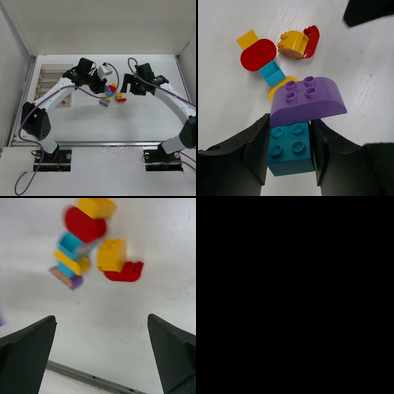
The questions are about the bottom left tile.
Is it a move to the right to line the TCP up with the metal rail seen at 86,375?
Nope.
